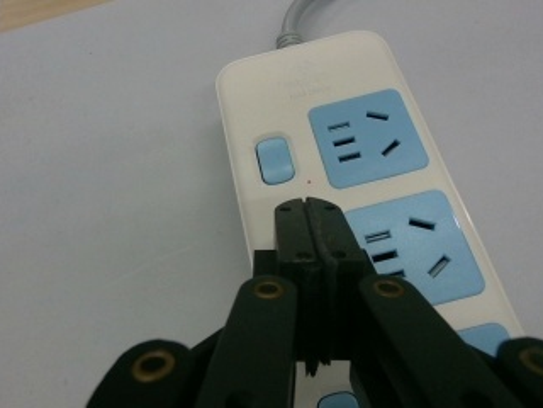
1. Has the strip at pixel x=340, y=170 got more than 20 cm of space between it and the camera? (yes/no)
No
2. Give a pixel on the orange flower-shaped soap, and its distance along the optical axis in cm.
Not in view
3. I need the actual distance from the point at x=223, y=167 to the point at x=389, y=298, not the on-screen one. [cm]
11.0 cm
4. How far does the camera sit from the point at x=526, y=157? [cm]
15.0 cm
